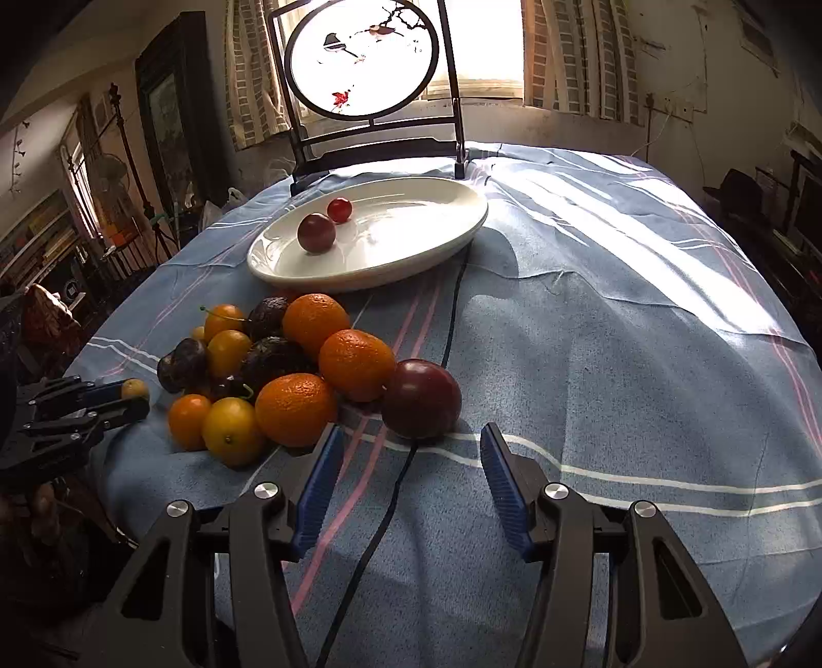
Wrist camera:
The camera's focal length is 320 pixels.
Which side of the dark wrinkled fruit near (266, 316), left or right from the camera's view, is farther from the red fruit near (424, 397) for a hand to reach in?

left

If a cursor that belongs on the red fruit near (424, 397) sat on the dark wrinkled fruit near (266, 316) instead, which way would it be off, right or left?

left

